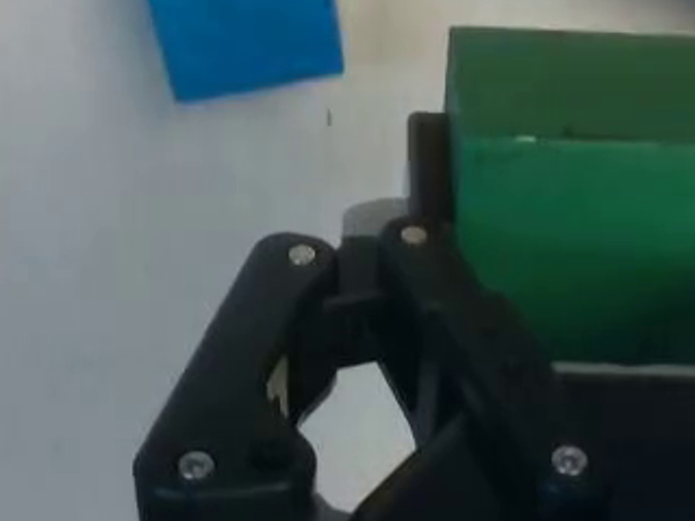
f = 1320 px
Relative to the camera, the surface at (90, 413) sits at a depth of 0.480 m.
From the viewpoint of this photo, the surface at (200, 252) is 0.451 m away.
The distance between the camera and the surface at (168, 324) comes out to 0.464 m.
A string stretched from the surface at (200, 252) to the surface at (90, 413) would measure 0.078 m.
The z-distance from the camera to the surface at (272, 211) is 0.445 m.
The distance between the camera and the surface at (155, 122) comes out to 0.427 m.
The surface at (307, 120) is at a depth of 0.430 m.
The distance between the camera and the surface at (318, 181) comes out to 0.440 m.
